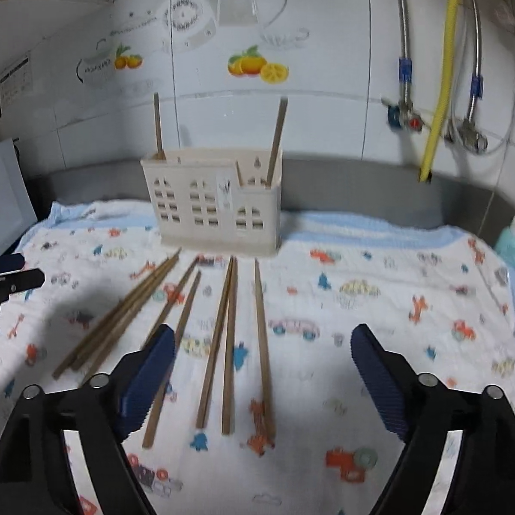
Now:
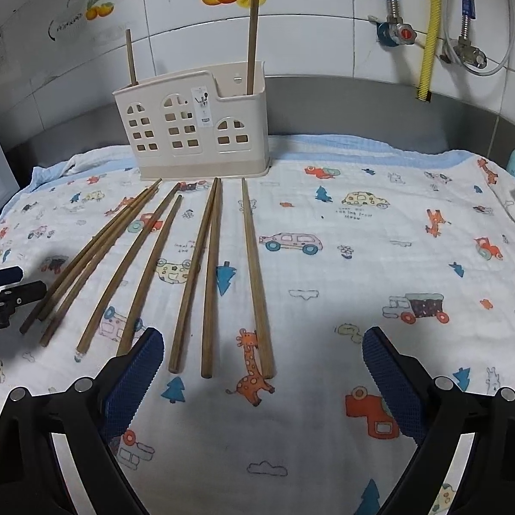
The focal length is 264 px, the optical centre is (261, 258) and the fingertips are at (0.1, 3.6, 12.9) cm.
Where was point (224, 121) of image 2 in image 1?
[243, 207]
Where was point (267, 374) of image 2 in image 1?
[270, 434]
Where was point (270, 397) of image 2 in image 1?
[271, 451]
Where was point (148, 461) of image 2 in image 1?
[178, 492]
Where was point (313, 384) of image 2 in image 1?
[303, 443]
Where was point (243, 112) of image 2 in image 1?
[261, 202]
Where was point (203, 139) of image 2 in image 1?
[222, 220]
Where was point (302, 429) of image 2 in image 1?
[293, 475]
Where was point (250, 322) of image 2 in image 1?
[259, 394]
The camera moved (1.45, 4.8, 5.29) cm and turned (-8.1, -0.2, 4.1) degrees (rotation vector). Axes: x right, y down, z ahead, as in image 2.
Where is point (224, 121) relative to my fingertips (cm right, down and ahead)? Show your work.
In image 1: (243, 207)
Lens distortion: too large to triangulate
Depth: about 27.3 cm
Right of the camera: about -4.3 cm
Down from the camera: about -15.8 cm
Offset = (right, down, depth) - fingertips = (-4.3, -15.8, 27.3) - (0.1, 3.6, 12.9) = (-4.4, -19.4, 14.4) cm
Would the fingertips close on that exact spot? no
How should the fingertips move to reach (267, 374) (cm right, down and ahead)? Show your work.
In image 1: (270, 434)
Lens distortion: too large to triangulate
Depth: about 15.6 cm
Right of the camera: about 0.4 cm
Down from the camera: about 7.4 cm
Offset = (right, down, depth) - fingertips = (0.4, 7.4, 15.6) - (0.1, 3.6, 12.9) = (0.3, 3.8, 2.7) cm
Would the fingertips close on that exact spot? no
